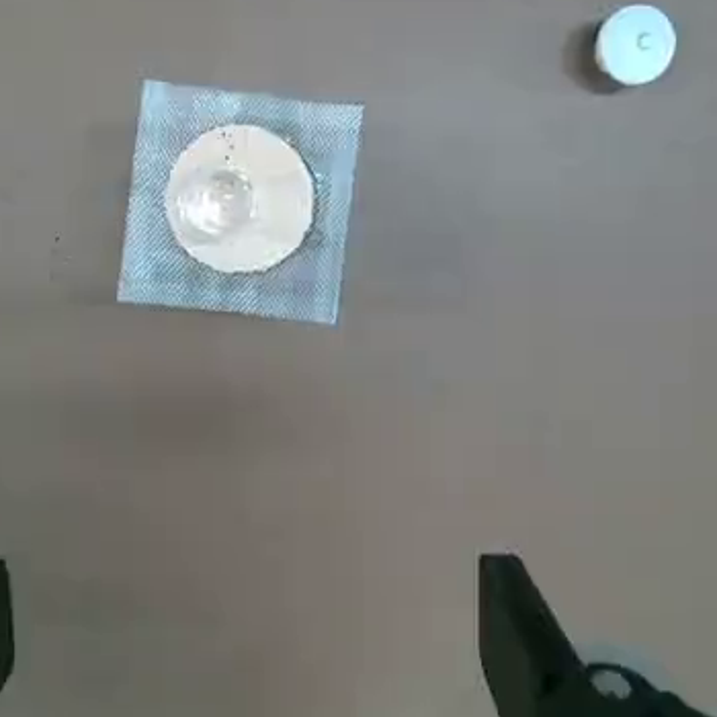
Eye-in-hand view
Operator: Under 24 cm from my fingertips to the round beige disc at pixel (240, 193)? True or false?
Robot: False
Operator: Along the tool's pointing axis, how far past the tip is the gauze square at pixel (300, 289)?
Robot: 0.31 m.
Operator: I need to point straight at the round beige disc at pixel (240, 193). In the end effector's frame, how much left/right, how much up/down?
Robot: 0.02 m left, then 0.07 m up.
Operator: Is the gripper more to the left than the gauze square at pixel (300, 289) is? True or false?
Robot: True
